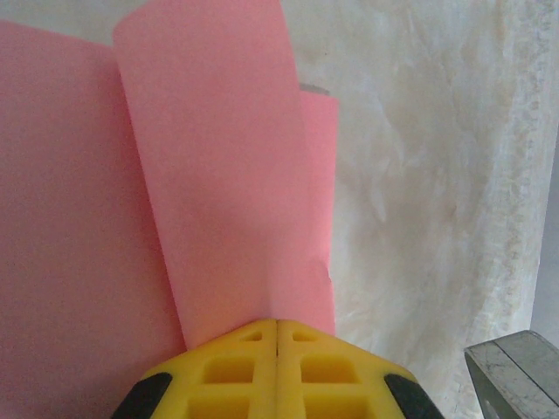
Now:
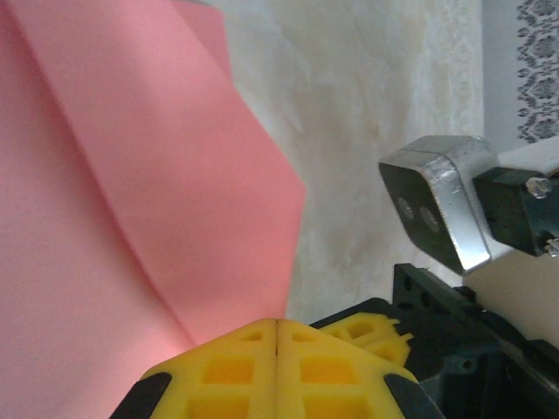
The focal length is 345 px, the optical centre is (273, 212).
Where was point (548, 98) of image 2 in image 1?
out of view
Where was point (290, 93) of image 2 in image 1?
[380, 180]
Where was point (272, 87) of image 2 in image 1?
[365, 175]
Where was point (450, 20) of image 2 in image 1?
[538, 85]
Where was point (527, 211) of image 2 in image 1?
out of view
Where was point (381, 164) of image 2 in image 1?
moved
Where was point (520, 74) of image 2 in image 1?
out of view
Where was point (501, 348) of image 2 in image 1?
out of view
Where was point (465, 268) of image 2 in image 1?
moved
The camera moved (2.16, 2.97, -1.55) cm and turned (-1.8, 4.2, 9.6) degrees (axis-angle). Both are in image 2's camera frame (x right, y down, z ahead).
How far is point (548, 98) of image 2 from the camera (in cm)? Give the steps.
In image 1: out of view, so can't triangulate
Estimated depth ≈ 50.7 cm
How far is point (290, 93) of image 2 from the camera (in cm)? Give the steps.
In image 1: (380, 180)
Lens distortion: small
Without the rotation = (380, 180) rotated by (1.8, -4.2, -9.6) degrees = (346, 155)
Disparity in y = 155 - 93 = 62 px
Pixels from centre = 155 - 212 = -57 px
Depth = (focal length · move down - pixels from centre · move ahead) / disparity = (345 · 2.97 - (-57) · (-1.55)) / 62 = (1024.65 - 88.35) / 62 = 936.3 / 62 = 15.1 cm
